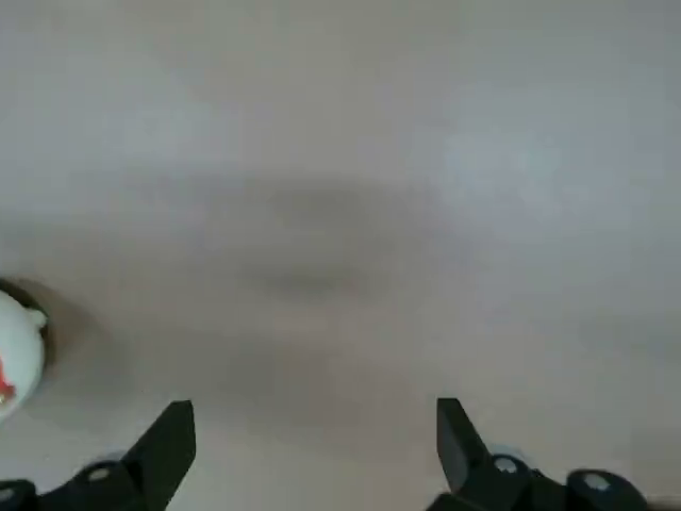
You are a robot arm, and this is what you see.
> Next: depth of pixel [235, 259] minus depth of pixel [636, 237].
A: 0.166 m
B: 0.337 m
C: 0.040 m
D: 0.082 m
D
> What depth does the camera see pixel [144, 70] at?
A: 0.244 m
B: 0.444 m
B
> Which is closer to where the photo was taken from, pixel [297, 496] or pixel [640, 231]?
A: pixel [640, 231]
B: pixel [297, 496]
A
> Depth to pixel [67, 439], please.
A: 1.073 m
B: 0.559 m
B
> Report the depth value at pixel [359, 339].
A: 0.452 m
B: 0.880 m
A
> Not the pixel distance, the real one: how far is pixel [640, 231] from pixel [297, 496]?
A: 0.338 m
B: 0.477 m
B
